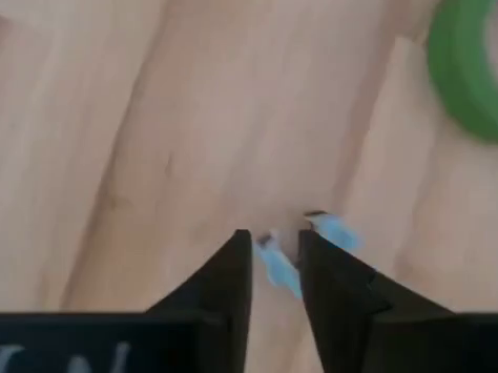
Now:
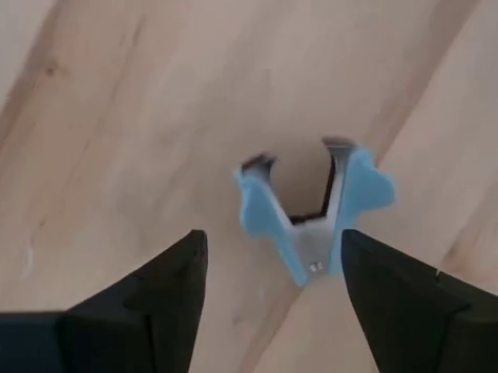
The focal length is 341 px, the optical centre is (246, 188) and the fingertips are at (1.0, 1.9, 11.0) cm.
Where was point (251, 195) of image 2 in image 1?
[272, 261]
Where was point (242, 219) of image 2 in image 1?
[269, 277]
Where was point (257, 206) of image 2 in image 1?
[276, 266]
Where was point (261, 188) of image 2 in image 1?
[276, 254]
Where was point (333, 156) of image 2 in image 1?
[311, 221]
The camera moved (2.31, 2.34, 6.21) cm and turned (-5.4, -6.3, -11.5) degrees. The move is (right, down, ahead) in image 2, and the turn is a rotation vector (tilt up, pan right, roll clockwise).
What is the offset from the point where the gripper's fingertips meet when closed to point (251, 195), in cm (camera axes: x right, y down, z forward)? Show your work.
In image 1: (272, 261)
Lens distortion: small
Corrected for the turn = (272, 261) rotated by (5.4, 6.3, 11.5) degrees = (297, 236)
Parallax in x = 297 − 251 = 46 px
Pixels from centre = 297 − 246 = 51 px
Depth = (focal length × move right − pixels from centre × move ahead) ÷ parallax = (341 × 2.31 − 51 × 6.21) ÷ 46 = (787.71 − 316.71) ÷ 46 = 471 ÷ 46 = 10.2 cm
Right of the camera = (x − centre x) × depth ÷ focal length = (251 − 246) × 10.2 ÷ 341 = 0.1 cm
Down from the camera = (y − centre y) × depth ÷ focal length = (195 − 188) × 10.2 ÷ 341 = 0.2 cm
Offset = (right, down, depth) − fingertips = (0.1, 0.2, 10.2) − (1.0, 1.9, 11.0) = (-0.9, -1.7, -0.8) cm
Would the fingertips close on that exact spot? no
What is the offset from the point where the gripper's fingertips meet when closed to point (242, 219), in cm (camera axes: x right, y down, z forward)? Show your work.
In image 1: (269, 277)
Lens distortion: small
Corrected for the turn = (269, 277) rotated by (5.4, 6.3, 11.5) degrees = (291, 251)
Parallax in x = 291 − 242 = 49 px
Pixels from centre = 291 − 246 = 45 px
Depth = (focal length × move right − pixels from centre × move ahead) ÷ parallax = (341 × 2.31 − 45 × 6.21) ÷ 49 = (787.71 − 279.45) ÷ 49 = 508.26 ÷ 49 = 10.4 cm
Right of the camera = (x − centre x) × depth ÷ focal length = (242 − 246) × 10.4 ÷ 341 = -0.1 cm
Down from the camera = (y − centre y) × depth ÷ focal length = (219 − 188) × 10.4 ÷ 341 = 0.9 cm
Offset = (right, down, depth) − fingertips = (-0.1, 0.9, 10.4) − (1.0, 1.9, 11.0) = (-1.1, -1.0, -0.6) cm
Would the fingertips close on that exact spot? maybe
